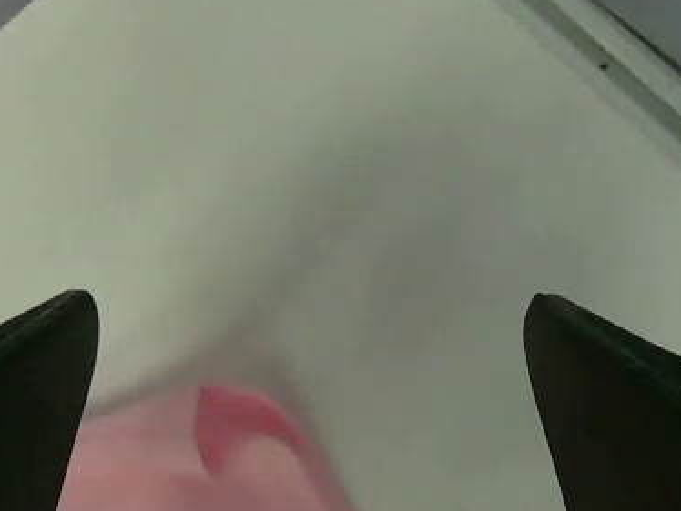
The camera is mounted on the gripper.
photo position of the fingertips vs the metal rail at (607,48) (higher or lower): lower
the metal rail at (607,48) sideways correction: 126 millimetres to the right
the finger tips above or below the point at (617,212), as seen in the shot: below
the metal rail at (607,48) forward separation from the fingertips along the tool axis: 161 millimetres
